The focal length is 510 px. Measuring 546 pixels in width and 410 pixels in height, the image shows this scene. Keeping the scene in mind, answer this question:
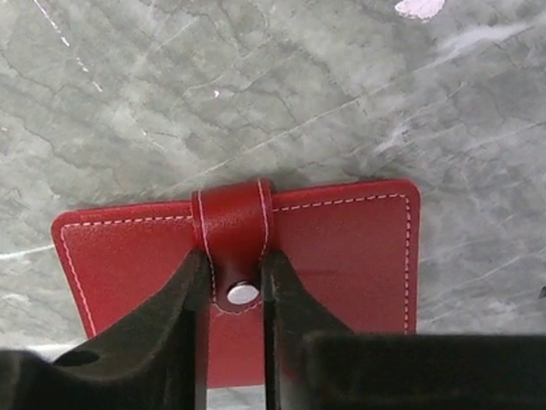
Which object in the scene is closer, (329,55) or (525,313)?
(329,55)

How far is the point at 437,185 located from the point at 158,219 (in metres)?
0.081

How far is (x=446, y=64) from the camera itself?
13.0 centimetres

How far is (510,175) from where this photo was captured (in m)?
0.150

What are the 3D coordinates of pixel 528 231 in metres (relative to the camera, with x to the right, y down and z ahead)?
(0.080, 0.008, 0.162)

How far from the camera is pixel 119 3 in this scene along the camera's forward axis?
0.390 ft

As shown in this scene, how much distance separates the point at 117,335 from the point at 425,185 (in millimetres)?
100

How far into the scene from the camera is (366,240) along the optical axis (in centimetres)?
15.2

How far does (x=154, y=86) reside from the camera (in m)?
0.131

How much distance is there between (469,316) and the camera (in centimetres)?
18.3

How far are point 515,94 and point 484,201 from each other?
0.112 feet

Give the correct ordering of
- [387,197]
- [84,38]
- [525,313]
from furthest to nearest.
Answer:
[525,313]
[387,197]
[84,38]

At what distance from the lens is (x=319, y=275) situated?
0.157 metres

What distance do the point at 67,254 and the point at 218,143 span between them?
5.7 cm

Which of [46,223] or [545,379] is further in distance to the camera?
[46,223]

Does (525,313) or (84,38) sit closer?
(84,38)

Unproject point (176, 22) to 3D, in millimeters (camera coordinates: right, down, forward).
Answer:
(-23, -44, 122)

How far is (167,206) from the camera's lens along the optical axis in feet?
0.478

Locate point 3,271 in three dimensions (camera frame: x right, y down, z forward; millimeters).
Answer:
(-88, 22, 164)

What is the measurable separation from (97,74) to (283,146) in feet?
0.172

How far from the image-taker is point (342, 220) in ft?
0.485

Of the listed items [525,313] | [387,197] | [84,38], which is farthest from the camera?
[525,313]

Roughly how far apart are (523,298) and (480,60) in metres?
0.091
